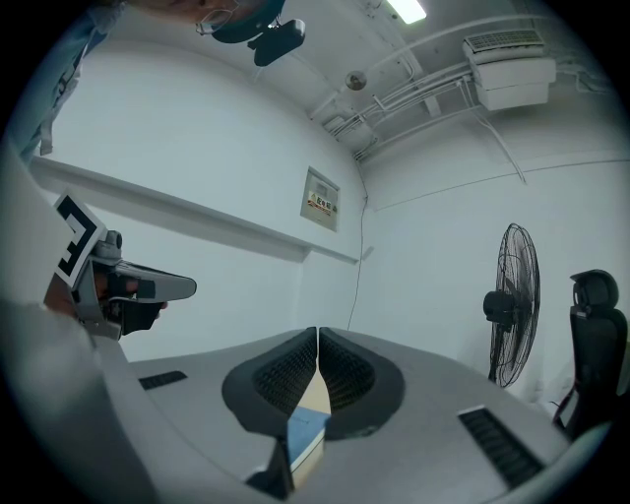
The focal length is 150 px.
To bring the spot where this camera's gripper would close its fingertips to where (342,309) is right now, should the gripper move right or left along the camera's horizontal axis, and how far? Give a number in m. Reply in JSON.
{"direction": "right", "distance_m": 0.273}

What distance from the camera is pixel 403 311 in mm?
1311

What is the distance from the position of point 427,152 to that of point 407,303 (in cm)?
180.4

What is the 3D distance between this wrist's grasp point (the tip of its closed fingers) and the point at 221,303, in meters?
1.071

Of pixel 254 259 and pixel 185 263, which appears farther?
pixel 254 259

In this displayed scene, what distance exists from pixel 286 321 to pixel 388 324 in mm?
1034

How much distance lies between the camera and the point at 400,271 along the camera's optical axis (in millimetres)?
1432

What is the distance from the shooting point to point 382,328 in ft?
4.651

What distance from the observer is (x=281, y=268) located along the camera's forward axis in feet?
4.069

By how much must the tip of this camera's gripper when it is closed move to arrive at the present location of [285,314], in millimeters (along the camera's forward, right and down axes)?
(1116, -266, 480)

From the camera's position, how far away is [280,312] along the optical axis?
3.900 ft

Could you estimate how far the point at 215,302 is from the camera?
34.28 inches

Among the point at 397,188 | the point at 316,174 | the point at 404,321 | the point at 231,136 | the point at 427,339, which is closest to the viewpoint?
the point at 231,136

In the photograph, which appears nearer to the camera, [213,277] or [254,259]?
[213,277]

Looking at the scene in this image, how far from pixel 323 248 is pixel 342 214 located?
50.4 cm

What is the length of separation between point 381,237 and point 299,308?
47.86 inches

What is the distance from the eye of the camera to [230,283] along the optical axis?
0.958 metres

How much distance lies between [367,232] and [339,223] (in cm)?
50.3

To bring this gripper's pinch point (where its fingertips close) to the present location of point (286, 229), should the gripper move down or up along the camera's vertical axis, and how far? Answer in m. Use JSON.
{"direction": "up", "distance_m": 0.235}

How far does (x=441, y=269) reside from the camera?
1132mm

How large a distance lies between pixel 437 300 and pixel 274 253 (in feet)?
4.976

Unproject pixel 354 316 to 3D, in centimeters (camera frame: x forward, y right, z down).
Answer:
(169.1, 45.5, 76.6)

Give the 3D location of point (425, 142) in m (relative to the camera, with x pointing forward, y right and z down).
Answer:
(1.377, 1.385, -1.424)

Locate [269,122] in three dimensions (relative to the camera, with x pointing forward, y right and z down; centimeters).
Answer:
(108.3, -44.9, -122.4)

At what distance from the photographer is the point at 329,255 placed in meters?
1.477

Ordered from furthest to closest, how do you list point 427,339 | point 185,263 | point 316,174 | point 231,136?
1. point 316,174
2. point 427,339
3. point 231,136
4. point 185,263
